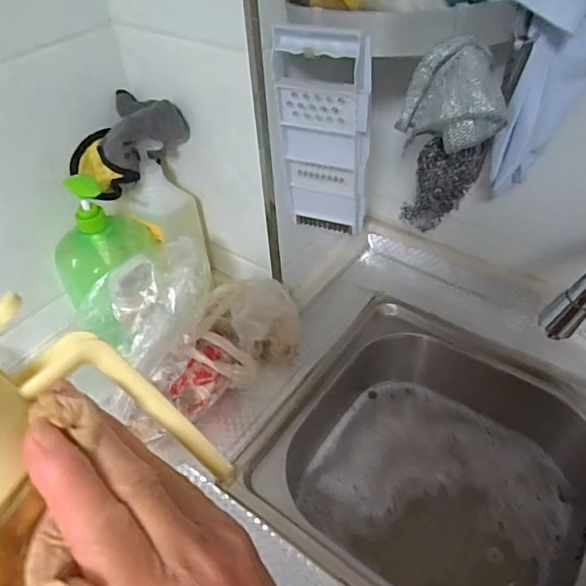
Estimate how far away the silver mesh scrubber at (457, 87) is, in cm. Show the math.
Opposite edges: (453, 38), (452, 153)
Actual span ≈ 11.3 cm
Span in the image = sqrt((453 - 452)^2 + (153 - 38)^2) = 115 px
Focal length ≈ 490 px
Depth = focal length * actual span / span in the image = 490 * 11.3 / 115 = 48.1 cm
